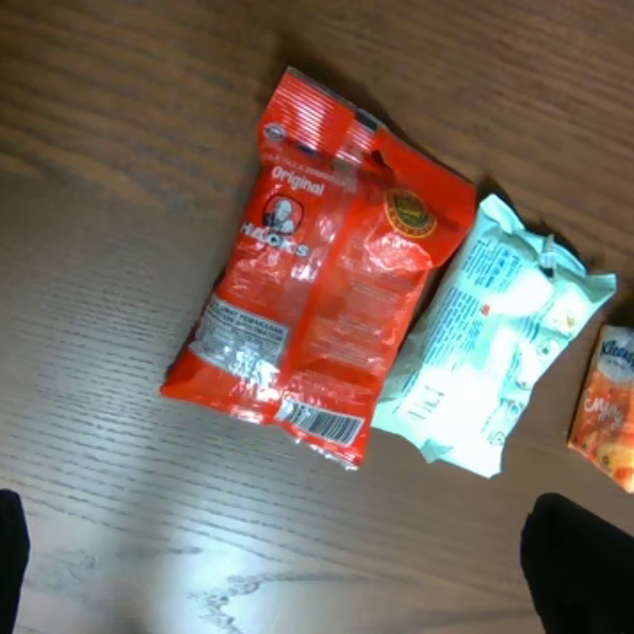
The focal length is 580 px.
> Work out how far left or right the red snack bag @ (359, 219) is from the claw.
right 1.6 in
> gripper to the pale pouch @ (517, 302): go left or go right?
right
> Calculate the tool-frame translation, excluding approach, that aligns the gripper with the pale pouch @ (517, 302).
right 4.8 in / down 1.8 in
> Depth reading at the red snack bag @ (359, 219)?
about 10.2 in
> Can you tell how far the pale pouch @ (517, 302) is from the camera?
about 11.2 in
